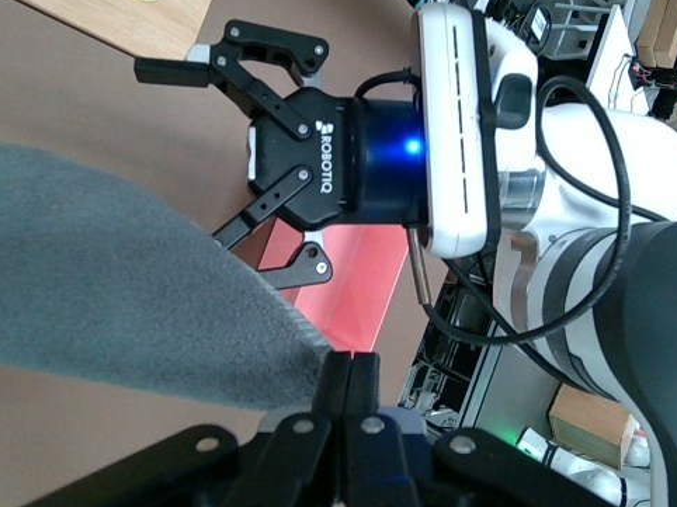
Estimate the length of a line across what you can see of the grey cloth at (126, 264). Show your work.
Physical size ≈ 6.4 cm
Opposite edges: (105, 381), (140, 189)
Size in pixels = √((140 - 105)² + (381 - 189)²) = 195 px
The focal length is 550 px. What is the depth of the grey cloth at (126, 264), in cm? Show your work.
Depth = focal length × physical size / size in pixels = 550 × 6.4 / 195 = 18.1 cm
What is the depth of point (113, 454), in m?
0.696
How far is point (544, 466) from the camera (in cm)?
10.4
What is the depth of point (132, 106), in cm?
60.6
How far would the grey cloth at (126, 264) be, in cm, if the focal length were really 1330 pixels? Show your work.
Depth = focal length × physical size / size in pixels = 1330 × 6.4 / 195 = 43.7 cm
